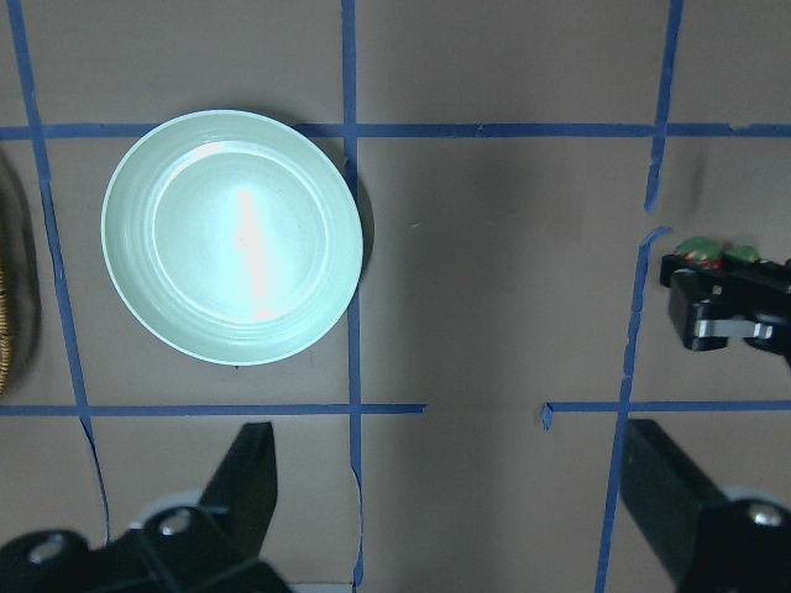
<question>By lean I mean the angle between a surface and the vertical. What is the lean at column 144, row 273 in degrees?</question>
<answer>61°</answer>
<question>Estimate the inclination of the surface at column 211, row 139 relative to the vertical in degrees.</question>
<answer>63°</answer>
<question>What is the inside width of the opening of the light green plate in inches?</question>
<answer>7.4 in</answer>
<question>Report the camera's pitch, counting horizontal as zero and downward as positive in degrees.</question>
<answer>73°</answer>
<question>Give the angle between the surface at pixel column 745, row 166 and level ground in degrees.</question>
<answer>0°</answer>
